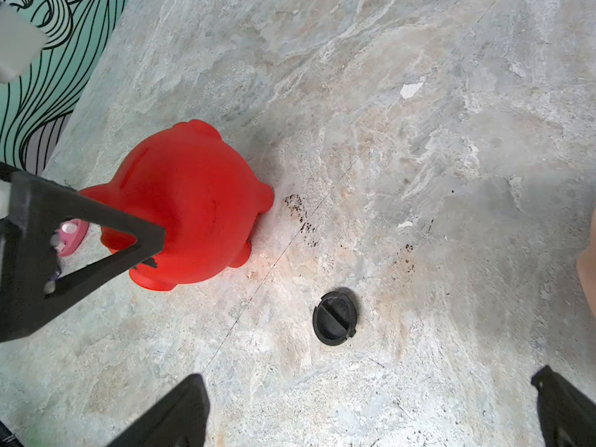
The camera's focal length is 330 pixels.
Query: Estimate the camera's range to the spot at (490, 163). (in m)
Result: 0.220
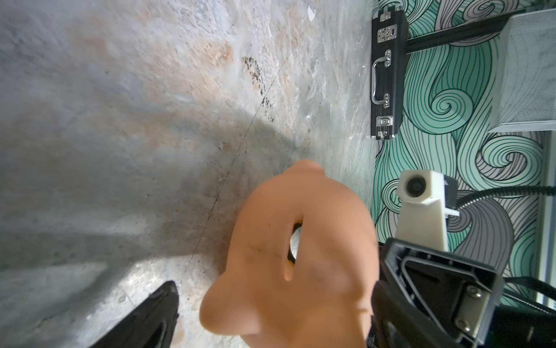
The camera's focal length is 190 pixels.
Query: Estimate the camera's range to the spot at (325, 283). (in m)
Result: 0.093
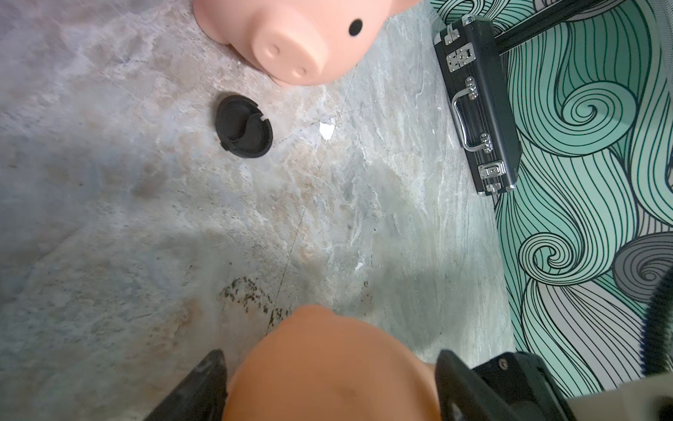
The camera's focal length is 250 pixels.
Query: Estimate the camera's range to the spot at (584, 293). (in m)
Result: 0.567
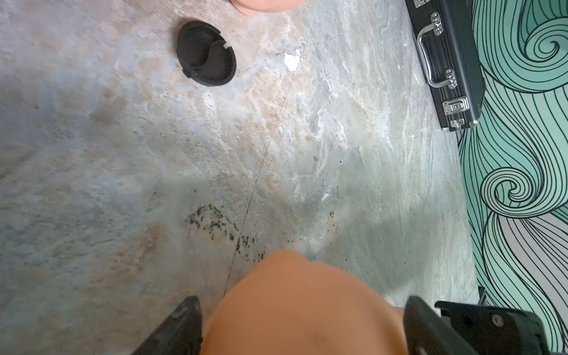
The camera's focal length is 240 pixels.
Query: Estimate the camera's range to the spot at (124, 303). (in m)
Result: 0.112
